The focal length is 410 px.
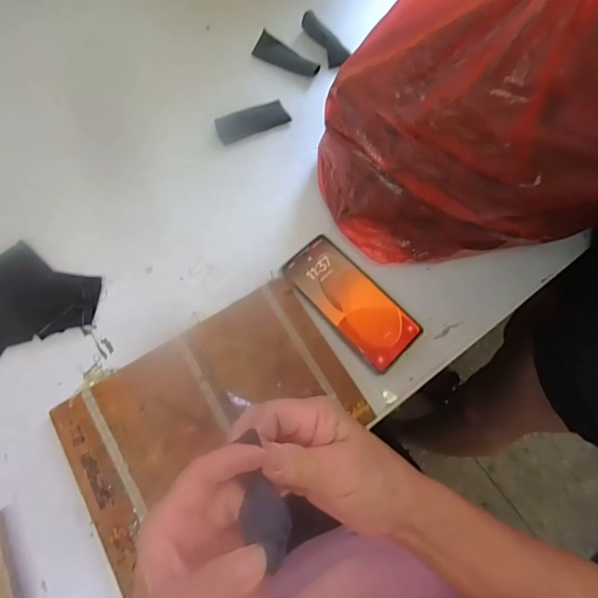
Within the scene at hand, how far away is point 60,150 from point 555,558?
646 millimetres

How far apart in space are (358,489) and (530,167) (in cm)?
27.9

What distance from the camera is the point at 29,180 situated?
48.6cm

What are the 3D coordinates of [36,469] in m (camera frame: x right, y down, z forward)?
(-0.251, 0.158, 0.394)

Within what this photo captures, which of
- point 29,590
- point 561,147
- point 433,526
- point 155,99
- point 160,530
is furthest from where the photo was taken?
point 155,99

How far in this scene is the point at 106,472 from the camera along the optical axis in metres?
0.394

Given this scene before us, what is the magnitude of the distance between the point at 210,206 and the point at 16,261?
23.2 centimetres

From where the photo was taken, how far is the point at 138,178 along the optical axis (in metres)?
0.516

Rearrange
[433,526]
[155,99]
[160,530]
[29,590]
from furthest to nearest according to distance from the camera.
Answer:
[155,99] > [29,590] > [433,526] > [160,530]

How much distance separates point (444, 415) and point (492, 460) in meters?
0.506

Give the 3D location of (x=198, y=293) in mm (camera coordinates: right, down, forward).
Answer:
(-119, -10, 468)

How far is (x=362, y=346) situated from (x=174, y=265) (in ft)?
0.764

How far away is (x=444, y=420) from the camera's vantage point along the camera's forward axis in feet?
2.834

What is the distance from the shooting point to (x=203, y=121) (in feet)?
1.819

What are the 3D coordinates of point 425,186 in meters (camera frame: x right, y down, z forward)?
(0.123, -0.114, 0.409)

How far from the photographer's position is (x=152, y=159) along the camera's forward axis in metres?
0.528

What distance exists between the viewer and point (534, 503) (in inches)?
48.38

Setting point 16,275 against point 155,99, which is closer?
point 16,275

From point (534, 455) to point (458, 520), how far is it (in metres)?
1.151

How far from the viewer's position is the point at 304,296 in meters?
0.473

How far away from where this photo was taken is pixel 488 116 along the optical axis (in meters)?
0.301

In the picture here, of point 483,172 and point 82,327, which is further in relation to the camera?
point 82,327

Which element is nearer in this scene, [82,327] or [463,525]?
[463,525]
